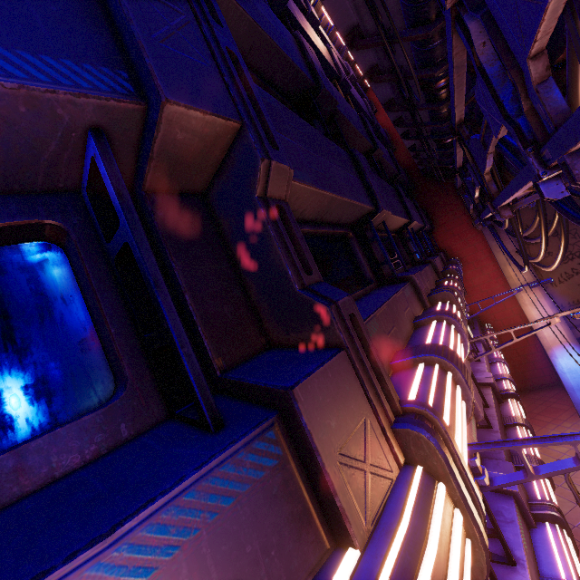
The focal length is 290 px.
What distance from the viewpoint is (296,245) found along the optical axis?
81.2 inches

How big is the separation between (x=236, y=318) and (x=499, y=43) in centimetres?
353

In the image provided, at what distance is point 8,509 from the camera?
117cm

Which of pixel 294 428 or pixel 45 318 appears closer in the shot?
pixel 294 428

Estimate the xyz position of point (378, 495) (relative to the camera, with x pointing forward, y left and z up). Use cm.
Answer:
(144, -44, -102)

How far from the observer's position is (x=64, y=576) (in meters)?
0.85

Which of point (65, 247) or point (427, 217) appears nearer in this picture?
point (65, 247)

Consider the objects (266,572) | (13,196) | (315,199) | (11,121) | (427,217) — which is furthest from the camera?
(427,217)

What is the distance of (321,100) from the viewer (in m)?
6.61

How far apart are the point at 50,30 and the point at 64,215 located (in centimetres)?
83

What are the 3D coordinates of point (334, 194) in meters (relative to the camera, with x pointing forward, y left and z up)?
(4.16, -0.64, 1.37)

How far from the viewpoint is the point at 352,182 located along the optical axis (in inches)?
213

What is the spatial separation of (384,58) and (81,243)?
8.40 meters

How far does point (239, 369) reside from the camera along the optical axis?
1.71 meters

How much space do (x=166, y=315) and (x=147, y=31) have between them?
1467 mm

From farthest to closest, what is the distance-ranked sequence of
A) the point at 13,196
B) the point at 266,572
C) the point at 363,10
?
the point at 363,10 > the point at 13,196 > the point at 266,572

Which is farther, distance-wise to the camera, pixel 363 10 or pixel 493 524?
pixel 363 10

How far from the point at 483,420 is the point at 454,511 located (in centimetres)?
847

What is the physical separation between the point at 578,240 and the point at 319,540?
1976cm

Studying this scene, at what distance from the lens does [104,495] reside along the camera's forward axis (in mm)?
1092

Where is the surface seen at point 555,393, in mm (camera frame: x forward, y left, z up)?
(16766, -15325, -5999)

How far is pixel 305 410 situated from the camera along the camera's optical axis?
51.8 inches

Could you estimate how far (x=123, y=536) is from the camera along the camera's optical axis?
0.93 meters
